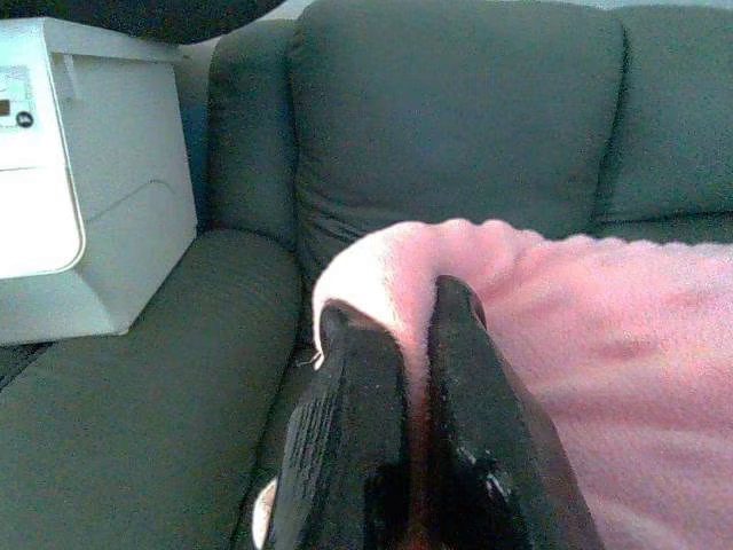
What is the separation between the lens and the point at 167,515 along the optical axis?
379 millimetres

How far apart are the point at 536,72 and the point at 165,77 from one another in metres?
0.54

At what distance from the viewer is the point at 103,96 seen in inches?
17.28

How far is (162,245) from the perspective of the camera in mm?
602

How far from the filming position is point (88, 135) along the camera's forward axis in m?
0.41

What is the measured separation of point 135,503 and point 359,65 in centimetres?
62.0

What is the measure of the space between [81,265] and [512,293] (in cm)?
42.4

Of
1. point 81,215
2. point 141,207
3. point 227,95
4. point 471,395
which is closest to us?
point 471,395

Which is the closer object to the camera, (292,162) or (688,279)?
(688,279)

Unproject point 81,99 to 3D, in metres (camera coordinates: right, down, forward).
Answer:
(-0.252, -0.151, 0.402)

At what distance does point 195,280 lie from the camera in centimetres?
63.0

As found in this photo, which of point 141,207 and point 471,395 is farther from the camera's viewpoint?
point 141,207

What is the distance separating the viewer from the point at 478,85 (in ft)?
2.27

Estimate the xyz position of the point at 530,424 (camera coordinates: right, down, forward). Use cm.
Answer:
(2.1, 2.0, 6.0)

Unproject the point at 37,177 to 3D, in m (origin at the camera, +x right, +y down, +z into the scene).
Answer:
(-0.257, -0.073, 0.355)

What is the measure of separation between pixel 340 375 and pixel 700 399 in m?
0.07

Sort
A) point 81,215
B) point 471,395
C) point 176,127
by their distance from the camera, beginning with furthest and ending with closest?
point 176,127
point 81,215
point 471,395

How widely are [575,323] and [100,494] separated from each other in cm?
40.6

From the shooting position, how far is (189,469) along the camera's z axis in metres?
0.42

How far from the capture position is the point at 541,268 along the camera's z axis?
11.8cm

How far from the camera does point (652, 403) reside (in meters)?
0.09

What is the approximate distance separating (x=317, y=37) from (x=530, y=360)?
73.4 centimetres

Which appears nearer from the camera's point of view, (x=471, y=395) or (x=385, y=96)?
(x=471, y=395)
